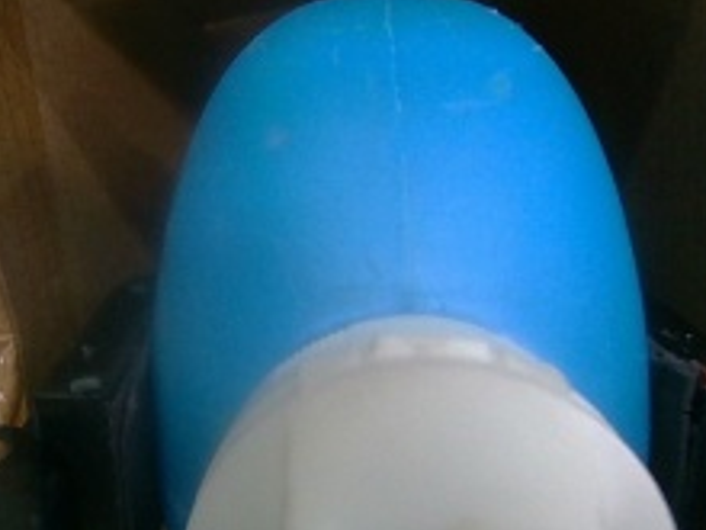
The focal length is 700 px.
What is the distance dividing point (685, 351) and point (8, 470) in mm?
73

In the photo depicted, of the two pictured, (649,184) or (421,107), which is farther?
(649,184)

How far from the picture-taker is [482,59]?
7.2cm

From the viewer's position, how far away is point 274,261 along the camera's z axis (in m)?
0.066

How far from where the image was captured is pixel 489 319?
0.066 metres

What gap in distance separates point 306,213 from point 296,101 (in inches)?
0.47

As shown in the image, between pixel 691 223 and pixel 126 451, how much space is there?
85 mm

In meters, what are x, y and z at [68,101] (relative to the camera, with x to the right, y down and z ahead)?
(-0.035, -0.020, 0.085)

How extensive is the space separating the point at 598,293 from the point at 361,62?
3.4cm

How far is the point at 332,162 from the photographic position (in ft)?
0.219

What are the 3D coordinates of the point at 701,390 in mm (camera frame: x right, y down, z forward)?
(36, 13, 75)

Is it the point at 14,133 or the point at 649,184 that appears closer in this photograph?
the point at 14,133

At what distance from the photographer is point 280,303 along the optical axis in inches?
2.58

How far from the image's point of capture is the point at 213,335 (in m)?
0.069

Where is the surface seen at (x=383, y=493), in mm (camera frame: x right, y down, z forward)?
(2, 17, 53)

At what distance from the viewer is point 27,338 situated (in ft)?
0.223

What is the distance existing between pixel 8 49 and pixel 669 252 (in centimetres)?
9.1

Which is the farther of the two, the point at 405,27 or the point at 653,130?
the point at 653,130

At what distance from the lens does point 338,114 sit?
0.223ft

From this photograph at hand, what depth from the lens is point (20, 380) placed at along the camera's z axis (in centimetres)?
6.7
